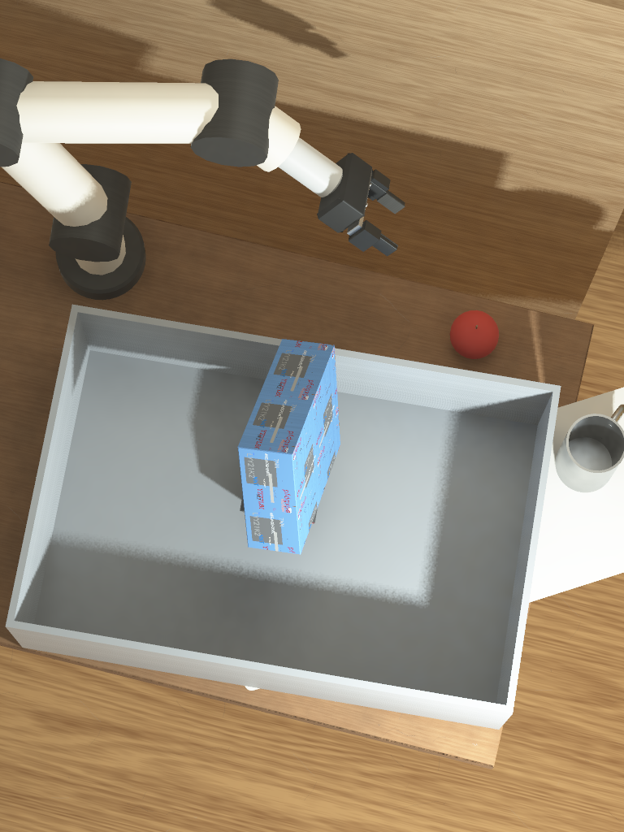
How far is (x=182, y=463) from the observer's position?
109.07 inches

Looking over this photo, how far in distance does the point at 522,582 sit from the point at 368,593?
0.746ft

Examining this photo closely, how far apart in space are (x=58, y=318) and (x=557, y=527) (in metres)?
0.696

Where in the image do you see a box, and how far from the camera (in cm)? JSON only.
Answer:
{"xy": [290, 446], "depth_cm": 243.7}

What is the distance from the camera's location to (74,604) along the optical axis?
8.937 feet

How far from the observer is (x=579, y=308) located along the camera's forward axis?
3404mm

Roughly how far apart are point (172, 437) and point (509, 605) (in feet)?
1.565

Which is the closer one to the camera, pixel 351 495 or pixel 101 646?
pixel 101 646

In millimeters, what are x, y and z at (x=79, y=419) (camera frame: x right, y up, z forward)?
(-297, -5, 2783)

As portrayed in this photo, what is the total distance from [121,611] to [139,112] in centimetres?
66.2

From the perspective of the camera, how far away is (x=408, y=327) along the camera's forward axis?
2822 mm

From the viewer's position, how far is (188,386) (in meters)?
2.795

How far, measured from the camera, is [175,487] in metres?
2.763

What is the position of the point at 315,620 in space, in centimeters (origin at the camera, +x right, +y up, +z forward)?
(0.5, -25.5, 272.2)

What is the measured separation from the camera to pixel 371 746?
332.8 centimetres

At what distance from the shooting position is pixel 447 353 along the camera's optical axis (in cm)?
281.3

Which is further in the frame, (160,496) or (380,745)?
(380,745)
